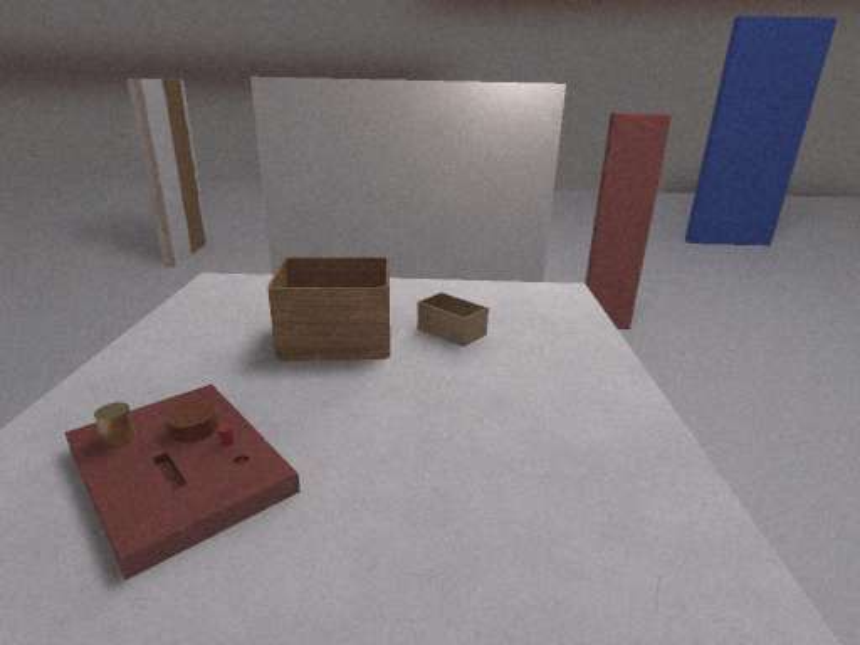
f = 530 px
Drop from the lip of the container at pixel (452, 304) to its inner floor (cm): 3.1cm
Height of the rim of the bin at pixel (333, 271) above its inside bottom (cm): 7.3cm
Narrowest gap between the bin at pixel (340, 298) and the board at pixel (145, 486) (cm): 8.1cm
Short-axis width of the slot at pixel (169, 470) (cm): 0.9cm
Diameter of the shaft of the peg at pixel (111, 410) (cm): 2.1cm
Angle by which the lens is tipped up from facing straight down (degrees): 66 degrees
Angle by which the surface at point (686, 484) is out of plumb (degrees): 90 degrees
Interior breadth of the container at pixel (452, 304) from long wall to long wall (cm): 3.8cm
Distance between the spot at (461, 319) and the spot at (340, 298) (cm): 12.9cm
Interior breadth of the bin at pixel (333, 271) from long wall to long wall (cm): 9.2cm
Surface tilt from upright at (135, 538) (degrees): 90 degrees
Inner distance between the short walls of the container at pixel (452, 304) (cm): 6.4cm
